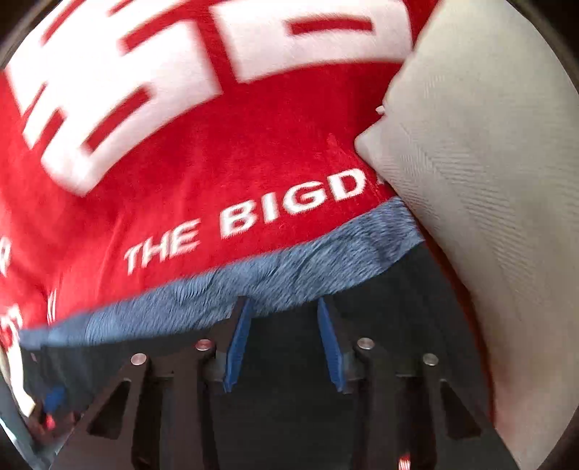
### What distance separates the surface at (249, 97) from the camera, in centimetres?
15.3 centimetres

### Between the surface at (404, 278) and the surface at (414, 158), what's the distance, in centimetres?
8.1 centimetres

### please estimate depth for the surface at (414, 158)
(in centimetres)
12.4 centimetres

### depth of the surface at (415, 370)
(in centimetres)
6.0 centimetres

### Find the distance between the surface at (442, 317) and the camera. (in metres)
0.106 metres

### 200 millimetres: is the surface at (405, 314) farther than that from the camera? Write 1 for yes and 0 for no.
0

